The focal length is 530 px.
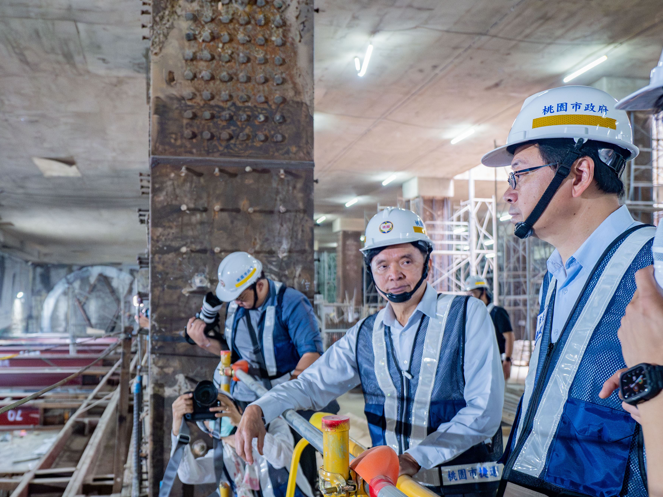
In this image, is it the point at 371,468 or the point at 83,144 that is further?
the point at 83,144

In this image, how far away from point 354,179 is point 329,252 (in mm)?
12153

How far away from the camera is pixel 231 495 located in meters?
3.72

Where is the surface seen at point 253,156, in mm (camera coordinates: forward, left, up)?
(4192, 632, 715)

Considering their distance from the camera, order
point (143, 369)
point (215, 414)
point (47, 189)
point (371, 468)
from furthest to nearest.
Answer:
point (47, 189), point (143, 369), point (215, 414), point (371, 468)

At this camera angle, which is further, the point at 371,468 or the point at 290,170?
the point at 290,170

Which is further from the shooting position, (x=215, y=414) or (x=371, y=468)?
(x=215, y=414)

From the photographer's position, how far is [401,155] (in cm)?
1530

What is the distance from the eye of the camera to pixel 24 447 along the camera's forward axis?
1008 cm

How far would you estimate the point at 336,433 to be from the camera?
1.46 metres

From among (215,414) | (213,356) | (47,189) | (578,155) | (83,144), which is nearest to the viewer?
(578,155)

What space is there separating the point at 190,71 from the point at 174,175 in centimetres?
84

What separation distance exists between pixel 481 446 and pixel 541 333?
82 centimetres

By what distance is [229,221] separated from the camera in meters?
4.10

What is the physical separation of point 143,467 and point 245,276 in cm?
227

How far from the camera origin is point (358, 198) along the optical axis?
20016 millimetres

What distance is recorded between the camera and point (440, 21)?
838 centimetres

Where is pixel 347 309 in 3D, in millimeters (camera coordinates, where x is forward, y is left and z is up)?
(19105, -472, -2246)

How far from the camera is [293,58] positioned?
4386mm

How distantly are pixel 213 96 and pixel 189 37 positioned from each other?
0.49m

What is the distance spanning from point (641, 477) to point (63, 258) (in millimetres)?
34657

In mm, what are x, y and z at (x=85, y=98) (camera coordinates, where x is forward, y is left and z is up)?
(9563, 4620, 2805)

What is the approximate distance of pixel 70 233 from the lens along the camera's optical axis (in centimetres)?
2296
